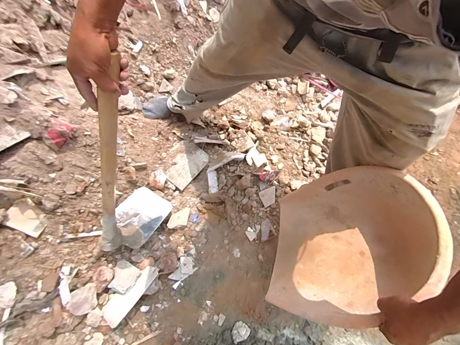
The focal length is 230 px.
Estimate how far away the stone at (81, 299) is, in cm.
70.0
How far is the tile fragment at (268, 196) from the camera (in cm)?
95.9
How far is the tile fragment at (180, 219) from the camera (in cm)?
91.9
